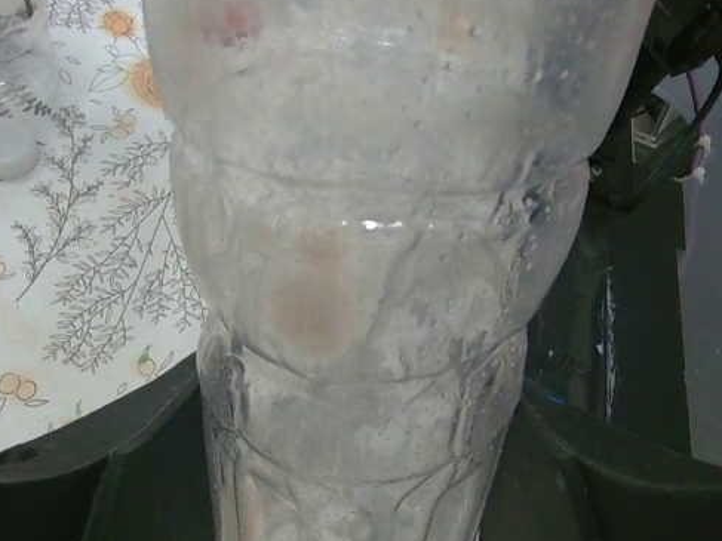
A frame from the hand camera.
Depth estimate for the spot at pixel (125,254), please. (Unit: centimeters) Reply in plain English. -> About 29.8 cm from the camera.
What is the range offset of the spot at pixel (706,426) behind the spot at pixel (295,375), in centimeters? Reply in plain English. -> by 27.8 cm
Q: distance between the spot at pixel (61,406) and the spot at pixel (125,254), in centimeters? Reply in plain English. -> approx 8.2 cm
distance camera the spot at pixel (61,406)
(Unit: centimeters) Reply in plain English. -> Roughly 25.7 cm.
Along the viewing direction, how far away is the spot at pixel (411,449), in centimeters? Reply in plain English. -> 7.9 cm.
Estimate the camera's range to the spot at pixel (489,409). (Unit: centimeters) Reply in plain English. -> 8.5 cm or so.
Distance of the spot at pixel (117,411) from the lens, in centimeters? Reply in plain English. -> Close to 9.3 cm.
